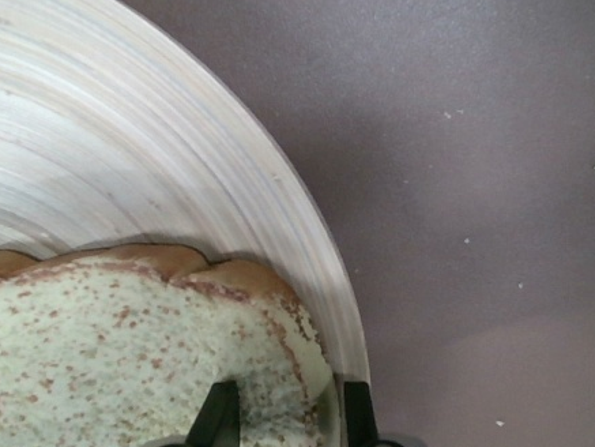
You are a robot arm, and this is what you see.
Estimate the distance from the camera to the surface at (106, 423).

0.174 m.

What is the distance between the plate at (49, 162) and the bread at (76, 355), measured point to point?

0.061 m.

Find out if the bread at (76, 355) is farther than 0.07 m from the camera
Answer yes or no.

Yes.

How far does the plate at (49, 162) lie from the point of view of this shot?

0.171 m.

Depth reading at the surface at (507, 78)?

0.176 m.

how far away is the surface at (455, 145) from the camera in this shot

0.182 m.

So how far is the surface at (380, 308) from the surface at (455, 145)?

0.066 m.

